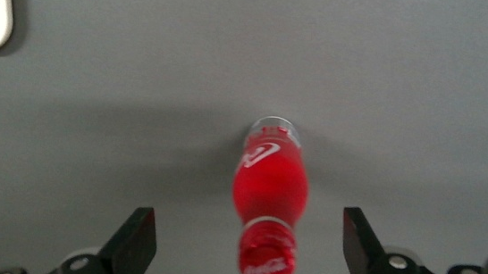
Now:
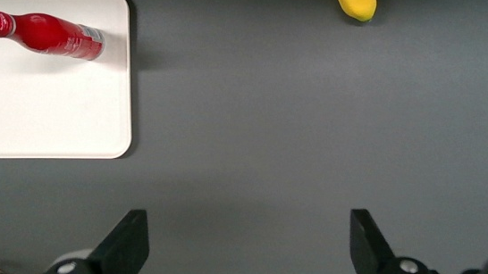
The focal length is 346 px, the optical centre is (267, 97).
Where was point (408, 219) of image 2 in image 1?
[452, 185]
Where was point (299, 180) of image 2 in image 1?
[290, 113]
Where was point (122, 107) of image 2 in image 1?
out of view
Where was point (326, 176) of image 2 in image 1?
[334, 109]
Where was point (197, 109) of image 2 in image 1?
out of view
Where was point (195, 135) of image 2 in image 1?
[121, 25]
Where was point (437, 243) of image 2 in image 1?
out of view
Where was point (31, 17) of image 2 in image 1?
out of view
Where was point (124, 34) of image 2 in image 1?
out of view
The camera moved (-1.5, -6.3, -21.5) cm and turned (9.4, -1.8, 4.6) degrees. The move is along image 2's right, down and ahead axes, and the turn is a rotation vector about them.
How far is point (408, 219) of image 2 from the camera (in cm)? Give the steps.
Same point in image 1: (452, 185)
Lens distortion: small
Corrected for the turn = (452, 185) rotated by (-9.4, 1.8, -4.6) degrees = (486, 234)
Disparity in x = 486 - 408 = 78 px
Pixels from centre = 486 - 267 = 219 px
Depth = (focal length * move right - pixels from centre * move ahead) / disparity = (346 * (-1.5) - 219 * (-21.5)) / 78 = (-519 - (-4708.5)) / 78 = 4189.5 / 78 = 53.7 cm
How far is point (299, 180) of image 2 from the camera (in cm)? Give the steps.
Same point in image 1: (290, 113)
Lens distortion: small
Corrected for the turn = (290, 113) rotated by (-9.4, 1.8, -4.6) degrees = (305, 168)
Disparity in y = 168 - 180 = -12 px
Pixels from centre = 168 - 97 = 71 px
Depth = (focal length * move down - pixels from centre * move ahead) / disparity = (346 * (-6.3) - 71 * (-21.5)) / (-12) = (-2179.8 - (-1526.5)) / (-12) = -653.3 / (-12) = 54.4 cm
